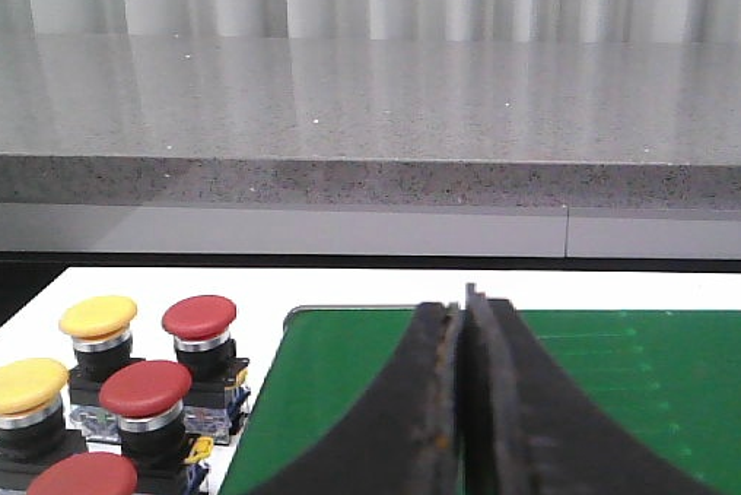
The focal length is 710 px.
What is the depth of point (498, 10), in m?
1.06
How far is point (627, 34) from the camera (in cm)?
106.6
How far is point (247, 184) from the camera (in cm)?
57.7
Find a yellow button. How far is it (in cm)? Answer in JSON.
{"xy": [25, 386], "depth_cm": 32.2}
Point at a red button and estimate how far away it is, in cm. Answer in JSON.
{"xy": [80, 491], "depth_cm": 26.6}
